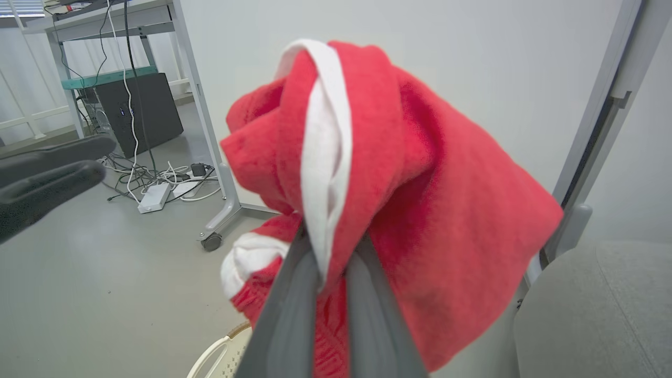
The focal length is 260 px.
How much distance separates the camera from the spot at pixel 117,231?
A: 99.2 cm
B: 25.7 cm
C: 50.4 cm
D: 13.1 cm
A: 99.2 cm
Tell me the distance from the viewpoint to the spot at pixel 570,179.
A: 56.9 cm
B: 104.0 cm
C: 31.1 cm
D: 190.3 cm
A: 56.9 cm
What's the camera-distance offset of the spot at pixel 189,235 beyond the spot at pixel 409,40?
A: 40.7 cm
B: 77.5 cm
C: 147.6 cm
A: 40.7 cm
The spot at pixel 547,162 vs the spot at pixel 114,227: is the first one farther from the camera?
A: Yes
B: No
B: No
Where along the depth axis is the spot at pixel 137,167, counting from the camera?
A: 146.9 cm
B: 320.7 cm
A: 146.9 cm
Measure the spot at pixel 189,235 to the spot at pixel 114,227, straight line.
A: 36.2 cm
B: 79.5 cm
A: 36.2 cm
